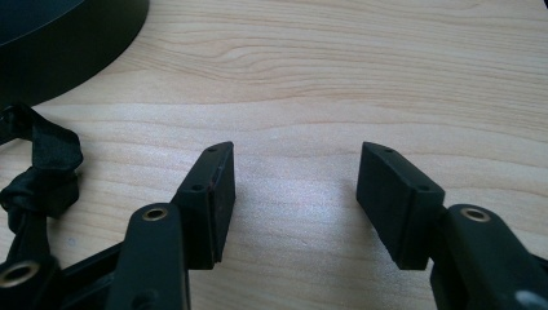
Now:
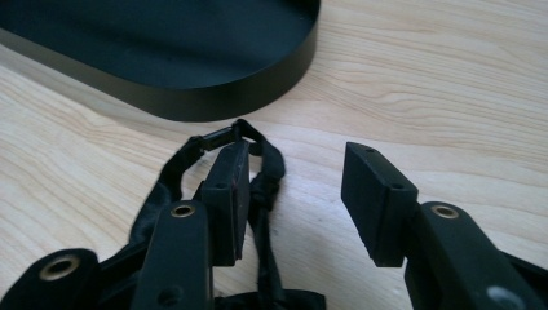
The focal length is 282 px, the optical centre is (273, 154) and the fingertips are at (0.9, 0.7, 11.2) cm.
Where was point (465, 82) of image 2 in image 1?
[315, 26]
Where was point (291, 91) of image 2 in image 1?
[113, 63]
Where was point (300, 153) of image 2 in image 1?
[116, 134]
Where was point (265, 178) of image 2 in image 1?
[38, 171]
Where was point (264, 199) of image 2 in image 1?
[30, 200]
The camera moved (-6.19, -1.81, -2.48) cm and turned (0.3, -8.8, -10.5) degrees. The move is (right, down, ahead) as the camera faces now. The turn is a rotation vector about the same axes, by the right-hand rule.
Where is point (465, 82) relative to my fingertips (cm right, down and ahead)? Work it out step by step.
Same point in image 1: (315, 26)
Lens distortion: small
Corrected for the turn = (315, 26) rotated by (-0.3, 8.8, 10.5) degrees = (384, 37)
Disparity in x = 384 - 465 = -81 px
Pixels from centre = 384 - 273 = 111 px
Depth = (focal length * move right - pixels from centre * move ahead) / disparity = (282 * (-6.19) - 111 * (-2.48)) / (-81) = (-1745.58 - (-275.28)) / (-81) = -1470.3 / (-81) = 18.2 cm
Right of the camera ~ 12.5 cm
Down from the camera ~ -4.8 cm
Offset = (right, down, depth) - fingertips = (12.5, -4.8, 18.2) - (0.9, 0.7, 11.2) = (11.6, -5.5, 7.0) cm
Between the fingers? no
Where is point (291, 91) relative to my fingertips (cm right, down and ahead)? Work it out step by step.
Same point in image 1: (113, 63)
Lens distortion: small
Corrected for the turn = (113, 63) rotated by (-0.3, 8.8, 10.5) degrees = (183, 49)
Disparity in x = 183 - 291 = -108 px
Pixels from centre = 183 - 273 = -90 px
Depth = (focal length * move right - pixels from centre * move ahead) / disparity = (282 * (-6.19) - (-90) * (-2.48)) / (-108) = (-1745.58 - 223.2) / (-108) = -1968.78 / (-108) = 18.2 cm
Right of the camera = (x - centre x) * depth / focal length = (291 - 273) * 18.2 / 282 = 1.2 cm
Down from the camera = (y - centre y) * depth / focal length = (91 - 154) * 18.2 / 282 = -4.1 cm
Offset = (right, down, depth) - fingertips = (1.2, -4.1, 18.2) - (0.9, 0.7, 11.2) = (0.3, -4.8, 7.0) cm
Between the fingers? no
